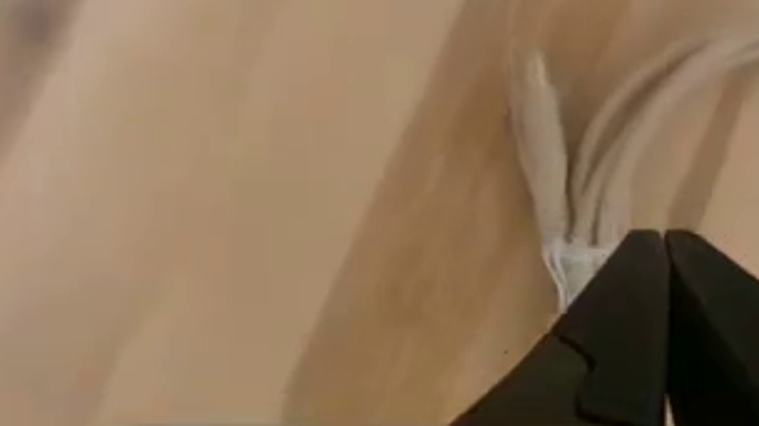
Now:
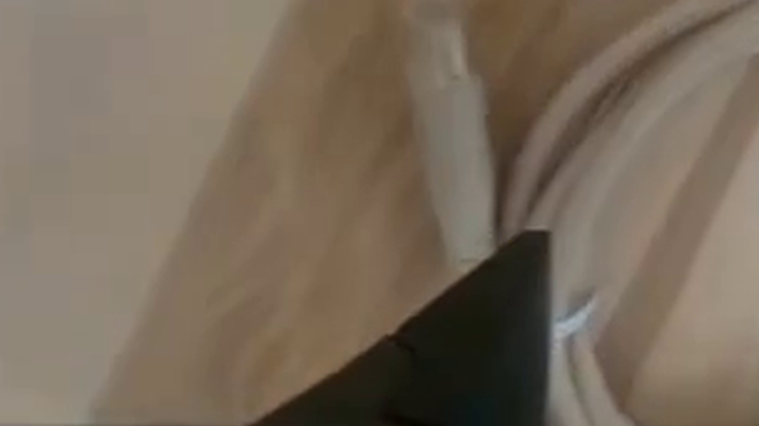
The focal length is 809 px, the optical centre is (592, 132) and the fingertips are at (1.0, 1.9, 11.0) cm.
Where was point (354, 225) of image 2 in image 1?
[477, 195]
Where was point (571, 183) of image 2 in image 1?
[615, 158]
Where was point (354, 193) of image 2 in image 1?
[478, 171]
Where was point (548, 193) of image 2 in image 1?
[601, 165]
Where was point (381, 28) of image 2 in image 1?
[492, 69]
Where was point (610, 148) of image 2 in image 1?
[640, 134]
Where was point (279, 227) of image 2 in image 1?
[432, 196]
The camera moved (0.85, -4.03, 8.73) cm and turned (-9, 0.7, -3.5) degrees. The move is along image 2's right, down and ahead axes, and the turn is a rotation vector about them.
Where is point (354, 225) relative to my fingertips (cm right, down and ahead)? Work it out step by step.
Same point in image 1: (477, 195)
Lens distortion: small
With the camera's turn undone = (477, 195) rotated by (9, -0.7, 3.5) degrees = (467, 60)
Disparity in y = 60 − 225 = -165 px
Pixels from centre = 60 − 132 = -72 px
Depth = (focal length × move down − pixels from centre × move ahead) ÷ disparity = (809 × (-4.03) − (-72) × 8.73) ÷ (-165) = (-3260.27 − (-628.56)) ÷ (-165) = -2631.71 ÷ (-165) = 15.9 cm
Right of the camera = (x − centre x) × depth ÷ focal length = (354 − 592) × 15.9 ÷ 809 = -4.7 cm
Down from the camera = (y − centre y) × depth ÷ focal length = (225 − 132) × 15.9 ÷ 809 = 1.8 cm
From the fingertips = (right, down, depth) − fingertips = (-4.7, 1.8, 15.9) − (1.0, 1.9, 11.0) = (-5.7, -0.1, 4.9) cm
Is that point where the fingertips would close? no
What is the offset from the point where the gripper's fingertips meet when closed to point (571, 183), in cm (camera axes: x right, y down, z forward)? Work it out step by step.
Same point in image 1: (615, 158)
Lens distortion: small
With the camera's turn undone = (615, 158) rotated by (9, -0.7, 3.5) degrees = (607, 32)
Disparity in y = 32 − 183 = -151 px
Pixels from centre = 32 − 132 = -100 px
Depth = (focal length × move down − pixels from centre × move ahead) ÷ disparity = (809 × (-4.03) − (-100) × 8.73) ÷ (-151) = (-3260.27 − (-873)) ÷ (-151) = -2387.27 ÷ (-151) = 15.8 cm
Right of the camera = (x − centre x) × depth ÷ focal length = (571 − 592) × 15.8 ÷ 809 = -0.4 cm
Down from the camera = (y − centre y) × depth ÷ focal length = (183 − 132) × 15.8 ÷ 809 = 1.0 cm
From the fingertips = (right, down, depth) − fingertips = (-0.4, 1.0, 15.8) − (1.0, 1.9, 11.0) = (-1.4, -0.9, 4.8) cm
Is that point where the fingertips would close? no
